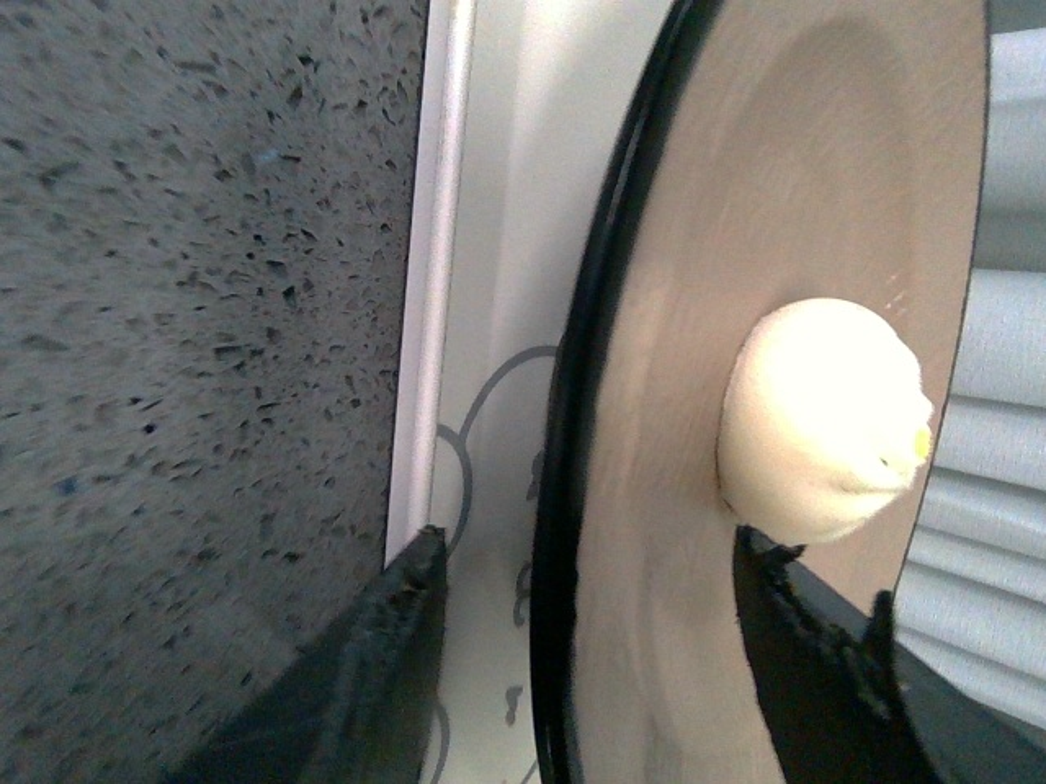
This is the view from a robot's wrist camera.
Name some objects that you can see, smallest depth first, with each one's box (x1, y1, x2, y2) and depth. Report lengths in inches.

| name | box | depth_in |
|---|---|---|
| white patterned tray | [389, 0, 668, 784] | 4.9 |
| cream-colored bun | [717, 299, 933, 546] | 5.2 |
| white ribbed panel | [897, 29, 1046, 728] | 12.5 |

